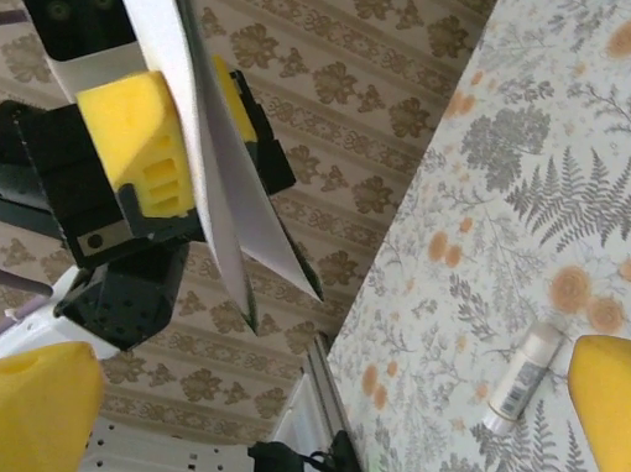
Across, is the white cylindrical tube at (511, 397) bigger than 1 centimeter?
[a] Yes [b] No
[a]
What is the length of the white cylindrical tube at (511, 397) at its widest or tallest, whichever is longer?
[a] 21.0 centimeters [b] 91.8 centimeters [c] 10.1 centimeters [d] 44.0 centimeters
[c]
